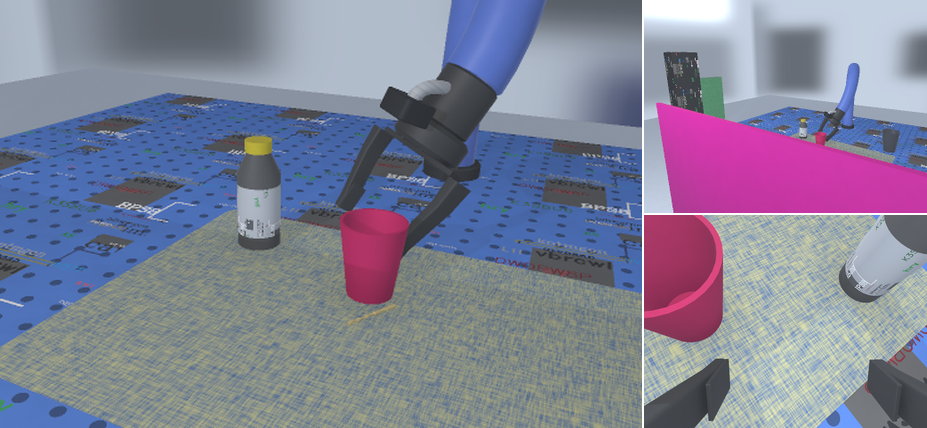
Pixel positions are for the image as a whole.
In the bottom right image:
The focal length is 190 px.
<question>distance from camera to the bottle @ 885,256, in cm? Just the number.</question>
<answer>14</answer>
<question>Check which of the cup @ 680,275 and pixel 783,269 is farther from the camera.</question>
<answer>pixel 783,269</answer>
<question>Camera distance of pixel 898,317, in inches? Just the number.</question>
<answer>8</answer>
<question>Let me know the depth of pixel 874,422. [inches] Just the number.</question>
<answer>6</answer>
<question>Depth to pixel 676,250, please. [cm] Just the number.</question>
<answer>12</answer>
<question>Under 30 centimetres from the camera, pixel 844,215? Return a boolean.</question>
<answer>True</answer>
